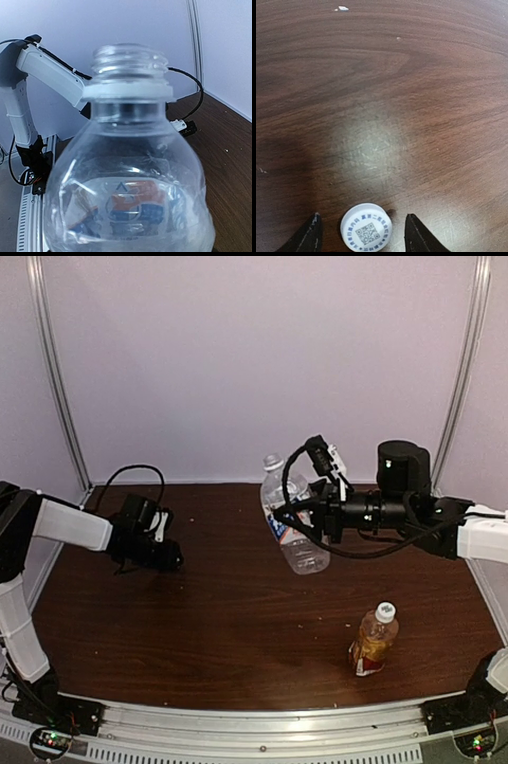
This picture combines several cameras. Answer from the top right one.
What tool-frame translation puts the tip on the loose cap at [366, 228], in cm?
0.2 centimeters to the right, 0.4 centimeters down, 0.2 centimeters back
